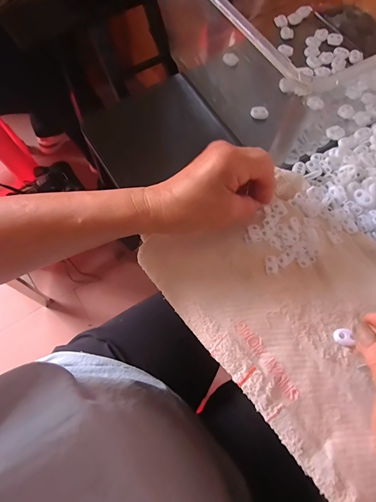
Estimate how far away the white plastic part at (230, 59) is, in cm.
45.3
